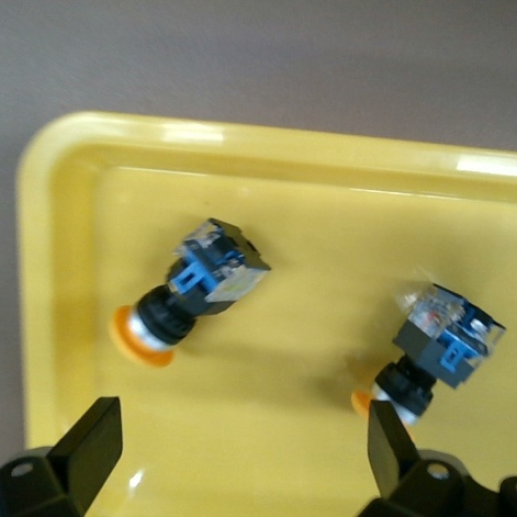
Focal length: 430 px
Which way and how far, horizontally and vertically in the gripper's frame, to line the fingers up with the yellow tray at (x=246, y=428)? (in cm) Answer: 0.7 centimetres to the left, then 5.2 centimetres down.
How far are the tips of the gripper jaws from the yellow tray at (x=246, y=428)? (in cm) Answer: 9.6 centimetres.
